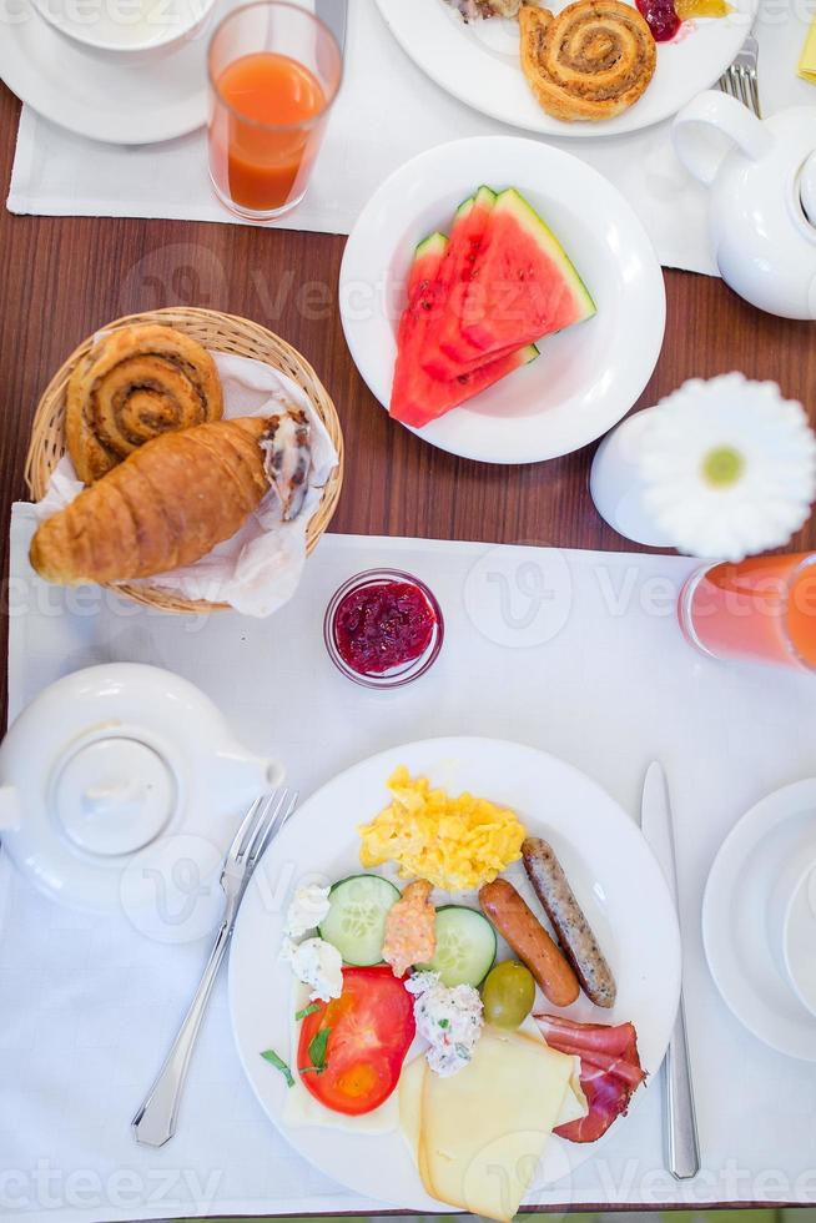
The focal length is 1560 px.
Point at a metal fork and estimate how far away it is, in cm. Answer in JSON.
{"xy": [233, 889], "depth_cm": 84.1}
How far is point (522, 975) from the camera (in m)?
0.853
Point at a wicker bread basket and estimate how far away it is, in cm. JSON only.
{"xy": [212, 340], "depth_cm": 83.1}
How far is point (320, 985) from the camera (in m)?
0.831
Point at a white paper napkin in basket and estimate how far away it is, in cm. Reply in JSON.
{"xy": [263, 534], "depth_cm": 82.7}
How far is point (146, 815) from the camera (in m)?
0.771
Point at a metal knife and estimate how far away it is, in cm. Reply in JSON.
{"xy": [679, 1042], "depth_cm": 87.4}
